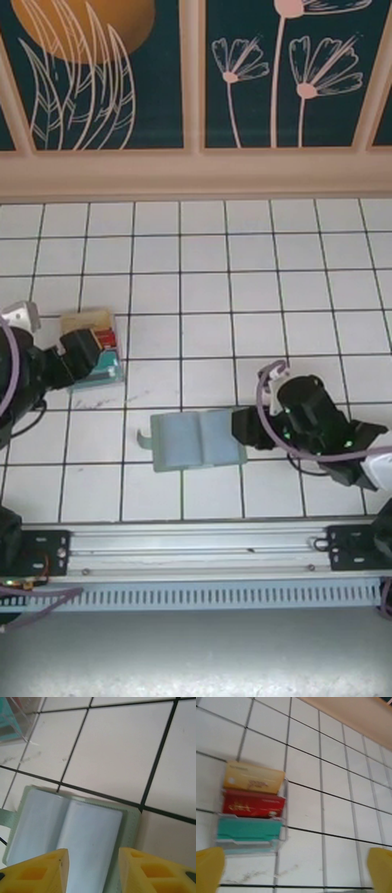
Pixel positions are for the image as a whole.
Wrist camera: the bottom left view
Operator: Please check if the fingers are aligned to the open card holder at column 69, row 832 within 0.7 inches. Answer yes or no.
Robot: no
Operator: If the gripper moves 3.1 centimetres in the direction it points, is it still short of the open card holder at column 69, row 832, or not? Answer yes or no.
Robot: yes
